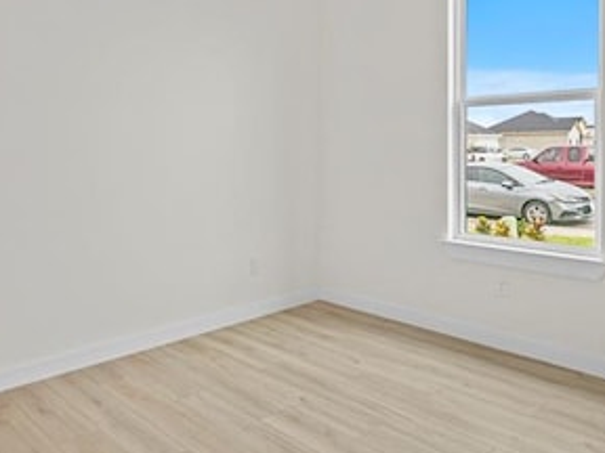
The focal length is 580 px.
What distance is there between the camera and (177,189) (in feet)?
11.8

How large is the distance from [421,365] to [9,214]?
7.44 ft

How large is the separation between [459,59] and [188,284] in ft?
7.27

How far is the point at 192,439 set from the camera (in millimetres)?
2536

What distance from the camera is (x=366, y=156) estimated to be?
408 centimetres

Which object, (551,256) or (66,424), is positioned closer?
(66,424)

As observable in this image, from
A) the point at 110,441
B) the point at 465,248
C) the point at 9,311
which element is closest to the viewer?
the point at 110,441

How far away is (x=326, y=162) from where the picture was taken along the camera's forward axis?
14.3ft

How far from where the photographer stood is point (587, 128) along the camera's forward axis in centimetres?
309

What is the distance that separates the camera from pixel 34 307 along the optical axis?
3.07m

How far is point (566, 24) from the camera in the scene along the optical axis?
3.10 meters

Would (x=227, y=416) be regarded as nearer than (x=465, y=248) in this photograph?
Yes

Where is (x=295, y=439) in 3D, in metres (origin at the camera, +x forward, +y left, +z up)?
(2.54, 0.03, -0.85)

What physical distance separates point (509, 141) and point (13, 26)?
9.18ft

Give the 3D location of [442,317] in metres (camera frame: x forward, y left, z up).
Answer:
(3.78, -0.88, -0.54)

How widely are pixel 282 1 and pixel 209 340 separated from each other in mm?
2351

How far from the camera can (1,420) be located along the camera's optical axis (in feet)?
8.86

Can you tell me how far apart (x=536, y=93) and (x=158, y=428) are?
2615mm

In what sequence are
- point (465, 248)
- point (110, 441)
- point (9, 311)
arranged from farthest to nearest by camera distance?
point (465, 248)
point (9, 311)
point (110, 441)

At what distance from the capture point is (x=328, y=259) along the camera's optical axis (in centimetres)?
445

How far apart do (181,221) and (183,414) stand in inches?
49.8

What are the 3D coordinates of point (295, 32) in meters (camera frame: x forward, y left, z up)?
(4.09, 0.05, 1.43)
